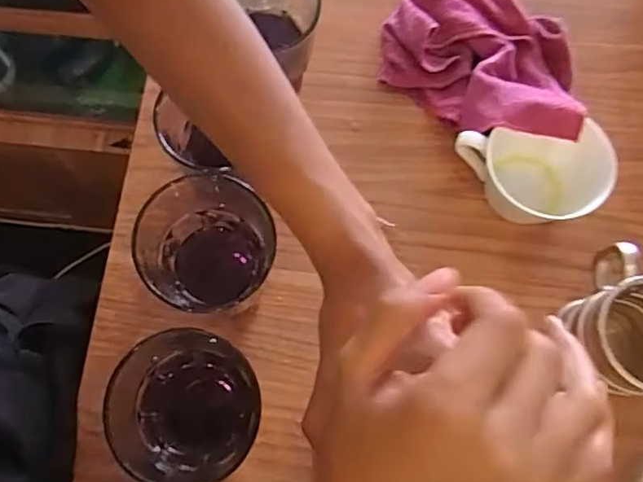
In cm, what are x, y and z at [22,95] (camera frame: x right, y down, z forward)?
(-54.7, -26.6, 103.4)

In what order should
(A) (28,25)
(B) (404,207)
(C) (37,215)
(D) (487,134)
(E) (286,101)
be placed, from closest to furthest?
(E) (286,101), (D) (487,134), (B) (404,207), (A) (28,25), (C) (37,215)

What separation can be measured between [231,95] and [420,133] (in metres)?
0.264

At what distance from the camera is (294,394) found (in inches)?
18.17

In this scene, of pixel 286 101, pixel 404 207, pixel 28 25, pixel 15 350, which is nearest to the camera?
pixel 286 101

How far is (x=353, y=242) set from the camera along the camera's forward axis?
334mm

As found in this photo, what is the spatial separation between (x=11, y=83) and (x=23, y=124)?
0.077 metres

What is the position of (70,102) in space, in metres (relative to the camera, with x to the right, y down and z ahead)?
(-0.448, -0.247, 1.016)

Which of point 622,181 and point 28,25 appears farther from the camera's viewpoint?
point 28,25

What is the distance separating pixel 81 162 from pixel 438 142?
0.807m

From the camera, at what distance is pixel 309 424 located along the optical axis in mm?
346

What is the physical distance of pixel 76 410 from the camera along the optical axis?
0.446 m

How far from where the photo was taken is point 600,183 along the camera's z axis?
0.464 meters

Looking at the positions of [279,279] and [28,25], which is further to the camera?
[28,25]

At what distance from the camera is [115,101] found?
40.26 inches

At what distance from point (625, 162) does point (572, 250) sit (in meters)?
0.093

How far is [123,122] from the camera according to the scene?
1.024 meters

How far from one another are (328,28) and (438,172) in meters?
0.173

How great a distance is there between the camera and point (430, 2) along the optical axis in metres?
0.558

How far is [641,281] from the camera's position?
0.416m

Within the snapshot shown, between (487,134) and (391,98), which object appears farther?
(391,98)

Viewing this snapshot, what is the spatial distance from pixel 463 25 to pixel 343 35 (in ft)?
0.351

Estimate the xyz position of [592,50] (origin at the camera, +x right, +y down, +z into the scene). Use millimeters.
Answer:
(249, -176, 563)
